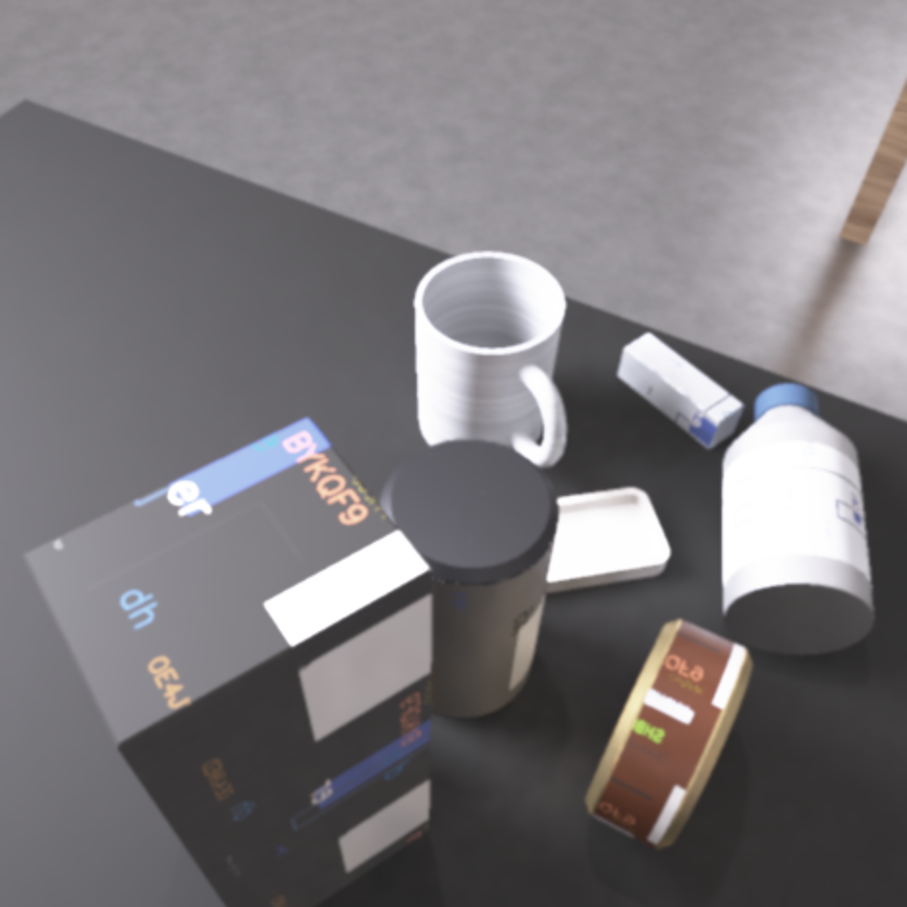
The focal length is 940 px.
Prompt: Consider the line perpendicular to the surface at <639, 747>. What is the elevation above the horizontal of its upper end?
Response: 50 deg

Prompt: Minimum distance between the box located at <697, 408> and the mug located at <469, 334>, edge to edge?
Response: 5.1 cm

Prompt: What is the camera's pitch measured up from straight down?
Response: 40 deg

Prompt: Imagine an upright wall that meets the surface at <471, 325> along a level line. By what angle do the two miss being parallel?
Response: 1 deg

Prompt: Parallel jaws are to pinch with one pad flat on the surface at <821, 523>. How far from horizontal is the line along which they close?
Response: 86 deg

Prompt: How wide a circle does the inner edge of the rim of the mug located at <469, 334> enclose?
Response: 6.7 cm

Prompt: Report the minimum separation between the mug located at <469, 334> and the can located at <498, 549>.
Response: 6.4 cm

